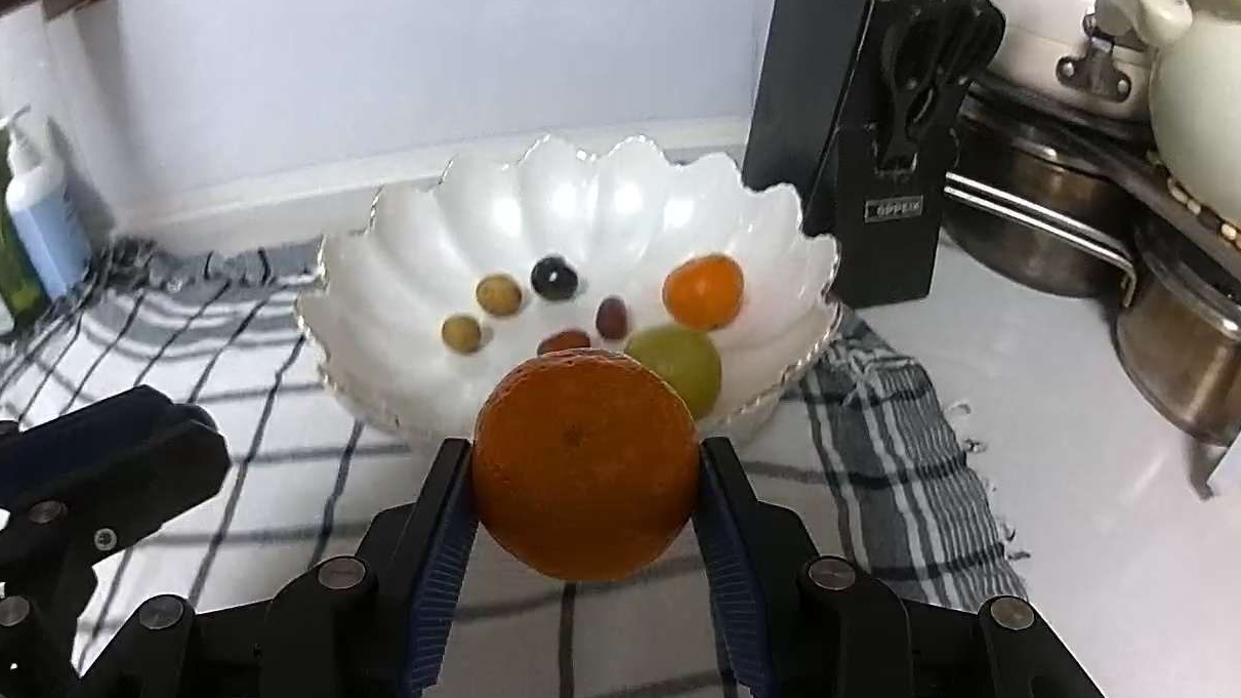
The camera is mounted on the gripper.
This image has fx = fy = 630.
Prompt: Is the large orange located at [584, 445] narrow enough to fit between fingers with a 7.3 cm opening? True or false?
Response: True.

Prompt: If the robot picked up the large orange located at [584, 445], would it need to carry it left or right to reach the black knife block located at [823, 112]?
Response: right

Prompt: To reach the black knife block located at [823, 112], does the white bowl located at [629, 213] need to go left or right, judging by the image?
Response: right

Prompt: The green fruit located at [680, 357] is the target. Does the white bowl located at [629, 213] need to go farther from the camera or closer to it to reach it? Answer with one word.
Response: closer

